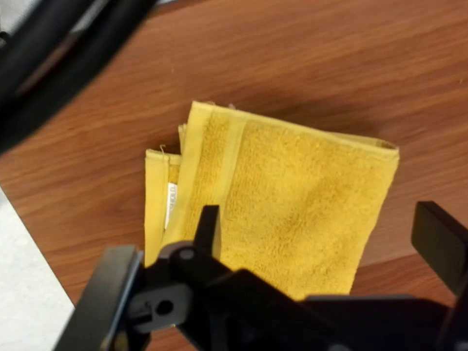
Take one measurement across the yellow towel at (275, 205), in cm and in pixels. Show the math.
True size ≈ 16.9 cm
Opposite edges: (145, 179), (373, 226)
Size in the image = sqrt((373 - 145)^2 + (226 - 179)^2) = 233 px
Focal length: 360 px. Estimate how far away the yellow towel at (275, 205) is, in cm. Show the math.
Depth = focal length * true size / size in the image = 360 * 16.9 / 233 = 26.1 cm
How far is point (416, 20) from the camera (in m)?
0.240
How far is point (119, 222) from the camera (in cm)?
28.9
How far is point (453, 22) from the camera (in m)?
0.241
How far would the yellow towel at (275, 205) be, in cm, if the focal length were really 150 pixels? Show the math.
Depth = focal length * true size / size in the image = 150 * 16.9 / 233 = 10.9 cm
